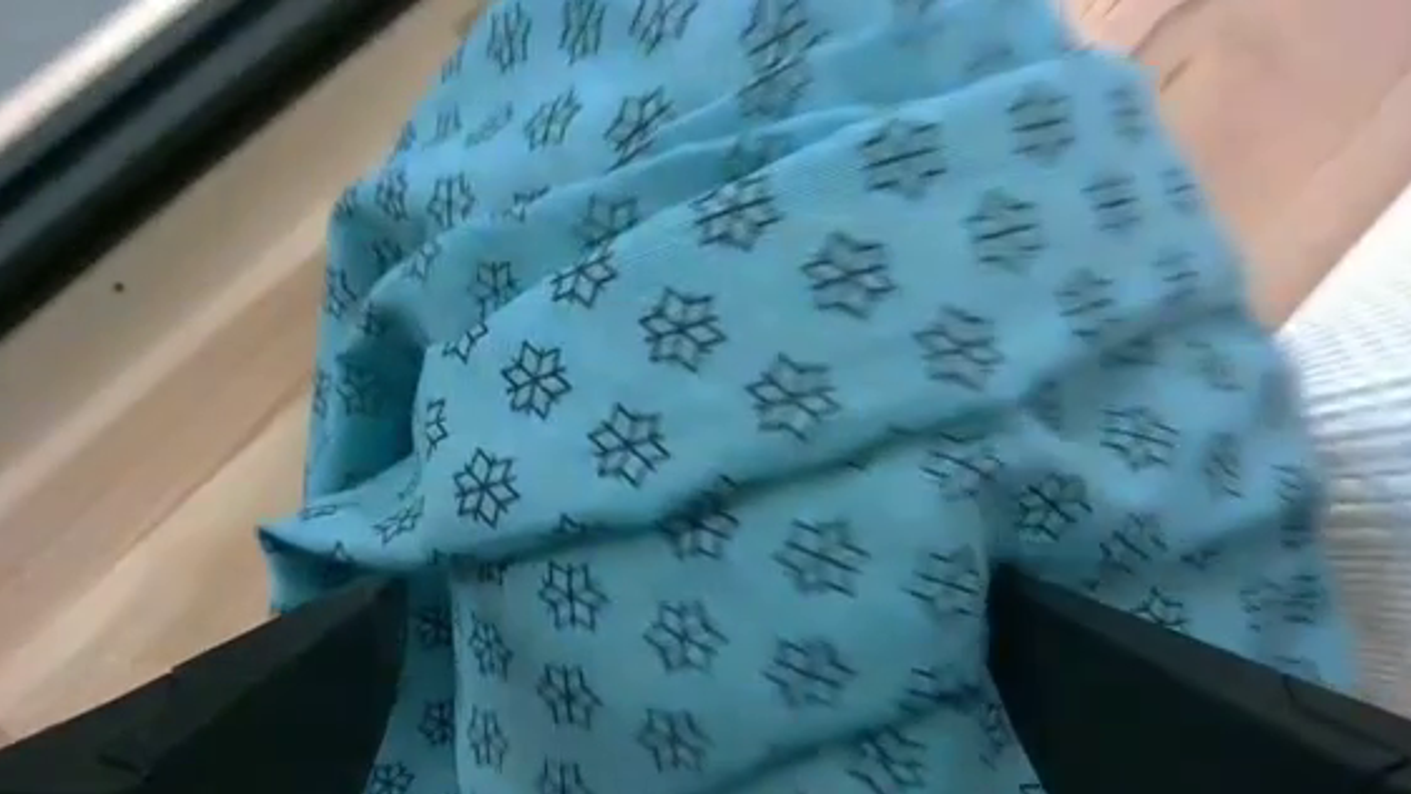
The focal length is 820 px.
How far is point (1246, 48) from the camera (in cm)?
21.3
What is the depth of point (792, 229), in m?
0.09
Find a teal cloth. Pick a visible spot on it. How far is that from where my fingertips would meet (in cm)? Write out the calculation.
Where the fingertips would meet: at (700, 602), depth ≈ 11.0 cm
Teal cloth: at (769, 506), depth ≈ 9.5 cm
Ahead = object depth - fingertip depth = 9.5 - 11.0 = -1.5 cm
Right of the fingertips ≈ 0.7 cm
Down from the fingertips ≈ -1.4 cm
Total distance = √(ahead² + right² + down²) = √((-1.5)² + 0.7² + (-1.4)²) = 2.2 cm
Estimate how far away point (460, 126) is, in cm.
12.5
